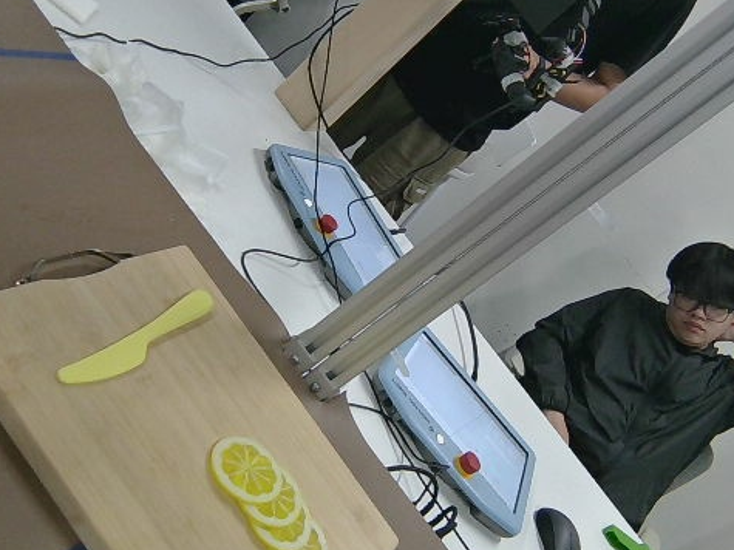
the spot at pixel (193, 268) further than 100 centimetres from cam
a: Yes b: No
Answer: b
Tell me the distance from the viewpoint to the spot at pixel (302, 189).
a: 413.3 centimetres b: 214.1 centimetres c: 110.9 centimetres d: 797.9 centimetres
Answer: c
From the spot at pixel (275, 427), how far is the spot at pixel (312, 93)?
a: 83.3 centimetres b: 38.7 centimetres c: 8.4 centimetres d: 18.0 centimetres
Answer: a
